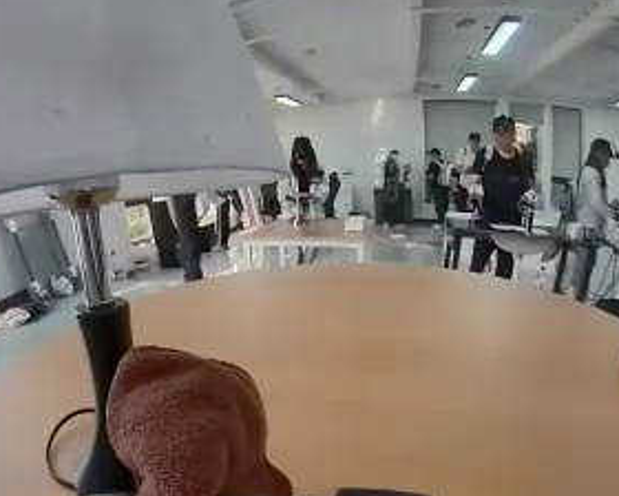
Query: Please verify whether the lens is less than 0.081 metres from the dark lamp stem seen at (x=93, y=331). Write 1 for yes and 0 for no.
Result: 0
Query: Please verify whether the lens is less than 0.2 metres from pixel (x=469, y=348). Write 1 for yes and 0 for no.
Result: 0
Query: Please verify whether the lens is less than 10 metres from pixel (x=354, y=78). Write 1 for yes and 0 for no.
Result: 1
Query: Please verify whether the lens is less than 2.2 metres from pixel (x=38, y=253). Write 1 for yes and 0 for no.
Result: 0
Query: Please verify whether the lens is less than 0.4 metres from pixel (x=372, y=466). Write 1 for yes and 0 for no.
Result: 1
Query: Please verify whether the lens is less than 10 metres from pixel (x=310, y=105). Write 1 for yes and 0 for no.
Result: 1
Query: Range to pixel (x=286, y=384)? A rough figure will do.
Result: 0.3 metres
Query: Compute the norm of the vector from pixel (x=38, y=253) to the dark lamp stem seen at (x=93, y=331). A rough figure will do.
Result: 3.8 metres
